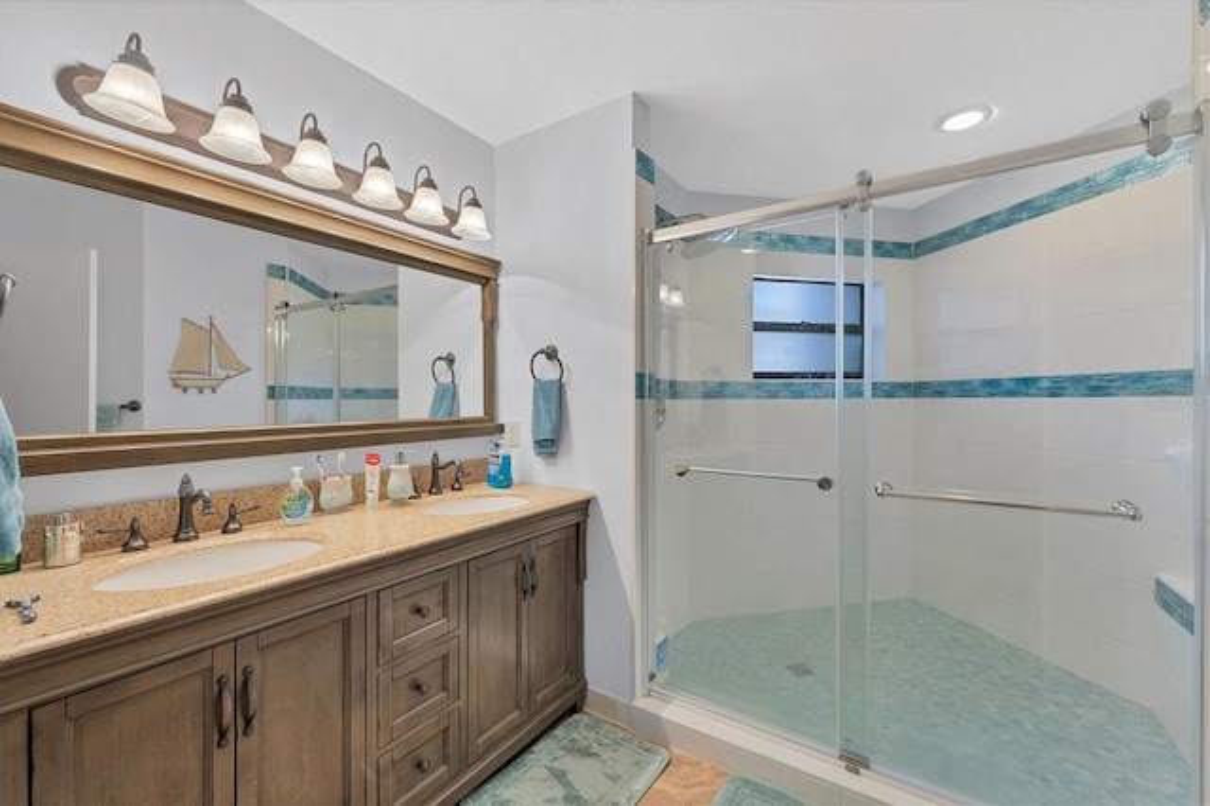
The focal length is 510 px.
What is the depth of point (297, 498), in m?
1.596
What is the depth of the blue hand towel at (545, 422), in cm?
219.9
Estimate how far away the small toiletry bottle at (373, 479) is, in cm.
181.7
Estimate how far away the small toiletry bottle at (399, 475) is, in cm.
189.3
